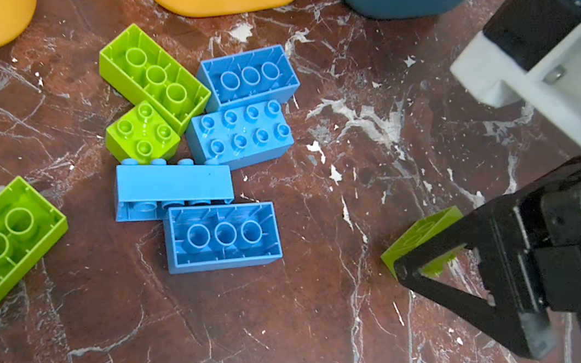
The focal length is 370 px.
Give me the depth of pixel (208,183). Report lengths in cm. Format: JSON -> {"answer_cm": 20.0}
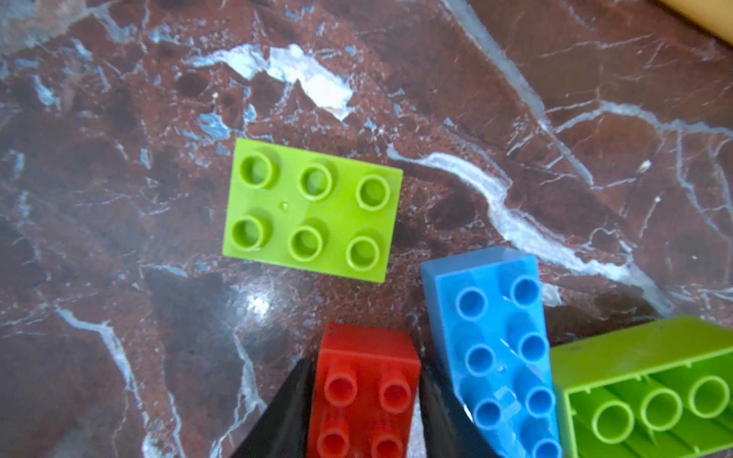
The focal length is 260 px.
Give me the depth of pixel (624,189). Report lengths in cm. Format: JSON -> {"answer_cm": 9.7}
